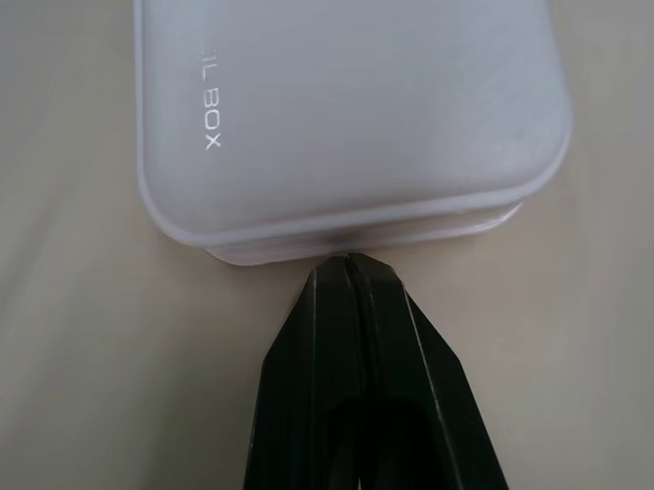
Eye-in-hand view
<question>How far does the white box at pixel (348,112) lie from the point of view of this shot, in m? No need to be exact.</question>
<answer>about 0.09 meters</answer>
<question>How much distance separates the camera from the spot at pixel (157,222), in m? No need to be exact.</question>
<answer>about 0.09 meters</answer>
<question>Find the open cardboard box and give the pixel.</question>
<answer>I don't see the open cardboard box anywhere in the frame.</answer>
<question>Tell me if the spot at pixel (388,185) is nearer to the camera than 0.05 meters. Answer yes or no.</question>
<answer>no</answer>
